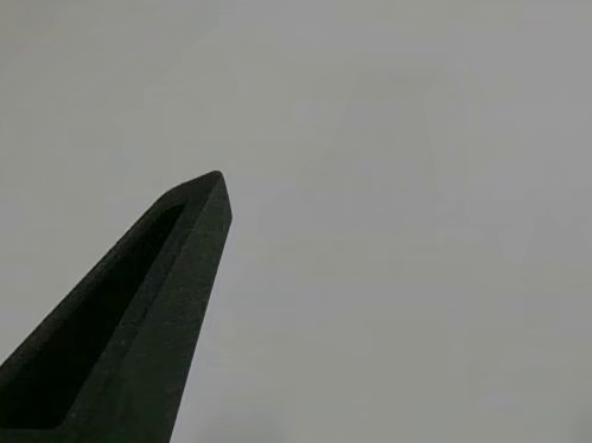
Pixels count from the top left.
Input: distance from camera to point (151, 69)?
a. 40.9 cm
b. 20.4 cm
Output: a
Input: Out of point (564, 256) and point (248, 153), which one is the farther away?
a. point (248, 153)
b. point (564, 256)
Output: a
Input: Can you tell how much farther the camera is from point (484, 171) than from point (244, 355)?
a. 5.3 cm
b. 3.2 cm
Output: a
Input: Estimate how far from the lens point (234, 164) is.
a. 34.0 cm
b. 19.9 cm
c. 57.9 cm
Output: a
